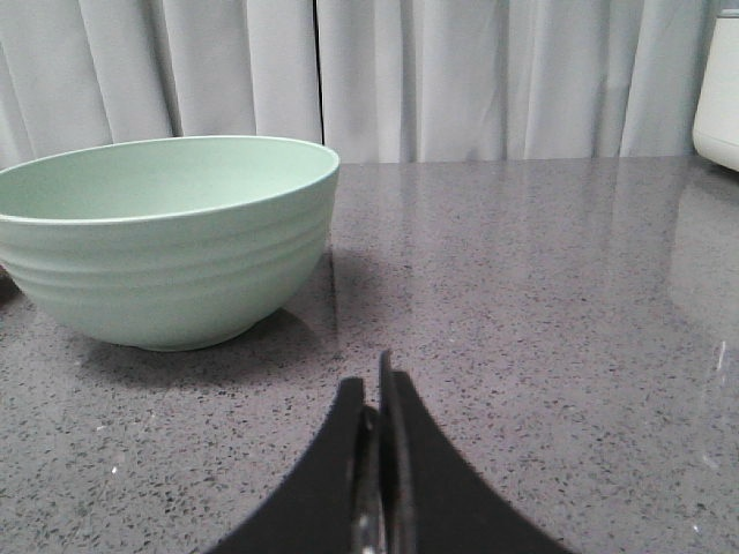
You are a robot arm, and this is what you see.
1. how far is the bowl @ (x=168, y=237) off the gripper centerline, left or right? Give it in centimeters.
8.9 left
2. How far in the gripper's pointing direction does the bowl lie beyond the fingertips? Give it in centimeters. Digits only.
13.5
